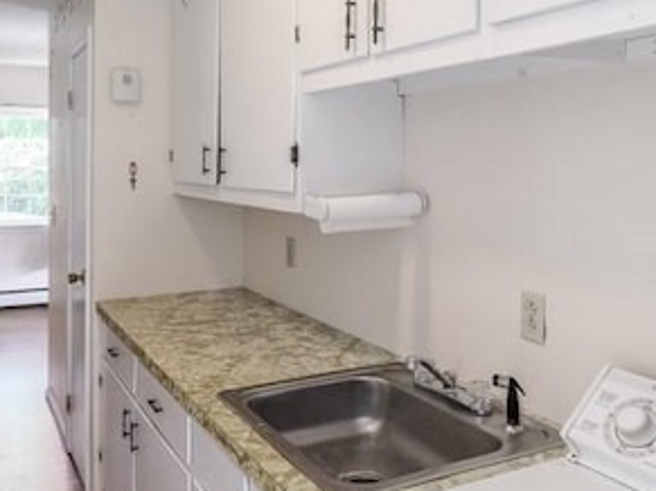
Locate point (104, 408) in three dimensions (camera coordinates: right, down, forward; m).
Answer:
(-0.88, 0.63, 2.82)

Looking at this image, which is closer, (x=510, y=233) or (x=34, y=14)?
(x=510, y=233)

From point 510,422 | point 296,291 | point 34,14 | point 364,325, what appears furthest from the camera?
point 34,14

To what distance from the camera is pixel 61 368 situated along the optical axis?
371 cm

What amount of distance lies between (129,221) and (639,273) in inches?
81.2

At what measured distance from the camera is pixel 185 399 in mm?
1724

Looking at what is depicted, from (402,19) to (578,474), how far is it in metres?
0.90

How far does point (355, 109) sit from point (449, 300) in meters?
0.55

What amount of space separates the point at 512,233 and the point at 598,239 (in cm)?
23

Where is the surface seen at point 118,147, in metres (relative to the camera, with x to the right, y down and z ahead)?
(-0.84, -0.40, 2.78)

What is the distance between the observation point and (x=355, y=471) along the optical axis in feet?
5.63

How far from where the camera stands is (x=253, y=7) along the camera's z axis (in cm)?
203

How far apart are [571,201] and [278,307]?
1466 mm

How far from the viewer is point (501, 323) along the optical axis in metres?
1.61

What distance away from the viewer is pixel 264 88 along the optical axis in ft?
6.51

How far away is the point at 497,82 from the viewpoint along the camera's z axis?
61.5 inches

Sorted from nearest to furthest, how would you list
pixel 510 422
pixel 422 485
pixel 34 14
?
pixel 422 485 < pixel 510 422 < pixel 34 14

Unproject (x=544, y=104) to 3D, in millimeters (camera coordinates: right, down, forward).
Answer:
(454, -298, 1451)

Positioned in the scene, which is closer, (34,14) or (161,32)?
(161,32)

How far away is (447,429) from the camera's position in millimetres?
1601

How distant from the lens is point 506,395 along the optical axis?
1.58 metres

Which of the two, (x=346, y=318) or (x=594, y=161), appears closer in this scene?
(x=594, y=161)

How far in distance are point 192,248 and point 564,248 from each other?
185 centimetres
